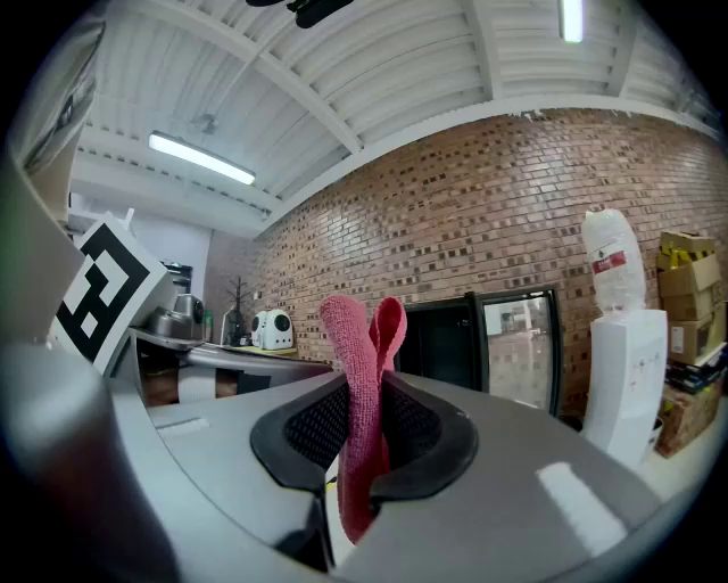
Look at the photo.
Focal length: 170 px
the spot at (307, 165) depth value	1.9 meters
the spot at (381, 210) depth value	1.3 meters
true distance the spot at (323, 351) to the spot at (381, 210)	1.3 meters
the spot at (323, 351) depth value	1.5 meters
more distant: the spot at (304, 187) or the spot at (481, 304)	The spot at (304, 187)
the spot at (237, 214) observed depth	2.2 meters
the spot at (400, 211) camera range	1.2 meters
